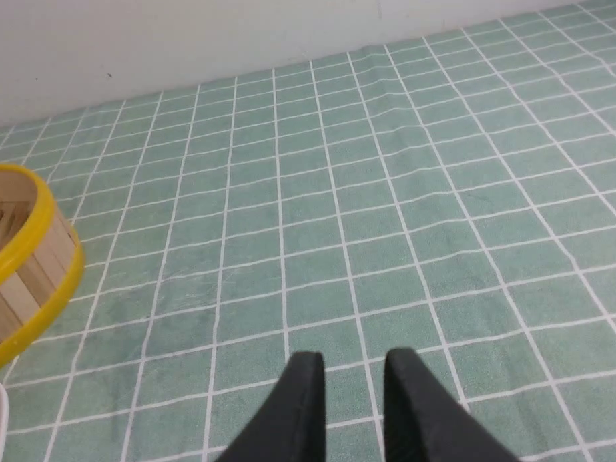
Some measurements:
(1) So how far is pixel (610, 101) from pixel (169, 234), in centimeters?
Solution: 41.2 centimeters
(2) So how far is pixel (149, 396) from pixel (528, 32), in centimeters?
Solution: 59.3 centimeters
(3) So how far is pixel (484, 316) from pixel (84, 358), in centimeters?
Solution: 26.8 centimeters
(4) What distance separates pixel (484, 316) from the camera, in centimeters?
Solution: 37.0 centimeters
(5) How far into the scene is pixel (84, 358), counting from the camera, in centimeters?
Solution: 41.9 centimeters
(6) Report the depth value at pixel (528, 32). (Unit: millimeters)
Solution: 711 millimeters
